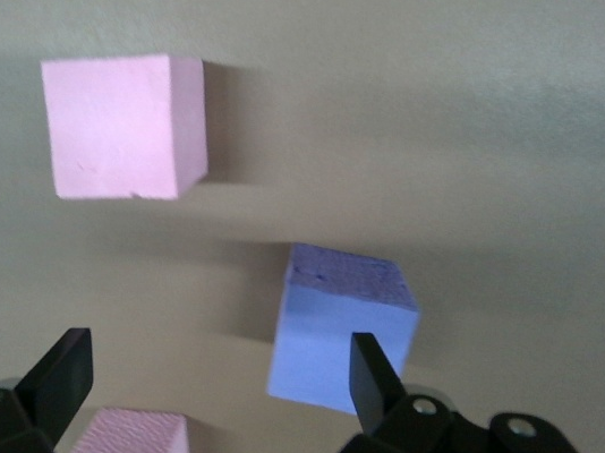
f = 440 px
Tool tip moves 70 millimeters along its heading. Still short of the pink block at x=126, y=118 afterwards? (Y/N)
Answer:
N
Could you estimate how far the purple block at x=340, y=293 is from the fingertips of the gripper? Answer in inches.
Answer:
2.6 inches
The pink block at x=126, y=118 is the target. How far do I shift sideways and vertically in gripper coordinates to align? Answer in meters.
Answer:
left: 0.044 meters / up: 0.090 meters
